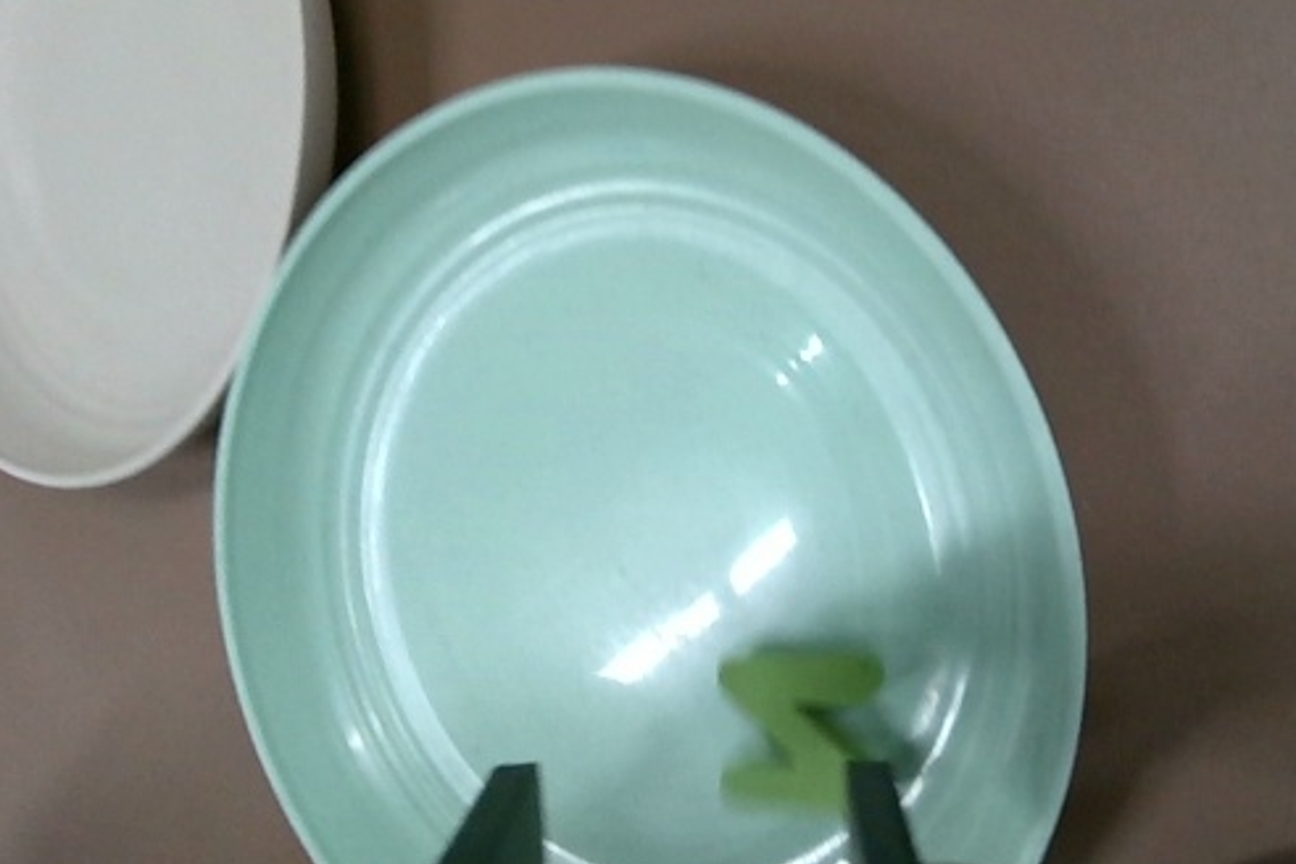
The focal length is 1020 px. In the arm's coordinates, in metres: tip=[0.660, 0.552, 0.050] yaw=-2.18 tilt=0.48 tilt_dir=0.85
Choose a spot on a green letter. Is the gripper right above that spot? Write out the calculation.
Green letter: pixel (802, 728)
Spot straight below the gripper: (789, 736)
Gap right in the picture ≈ 0.002 m
Gap up in the picture ≈ 0.002 m
Picture right, in the arm's axes = (cos(yaw), sin(yaw)) = (cos(-2.18), sin(-2.18)) = (-0.572, -0.820)
Picture up, in the arm's axes = (-sin(yaw), cos(yaw)) = (0.820, -0.572)
Move = gap right × picture right + gap up × picture up = 0.002 × (-0.572, -0.820) + 0.002 × (0.820, -0.572) = (0.000, -0.003) m
Goal = tip + move = (0.660, 0.552) + (0.000, -0.003) = (0.660, 0.549) m
Distance to move = √(0.000² + (-0.003)²) = 0.003 m
Lined up (within 0.02 m)? 0.003 < 0.02, so yes
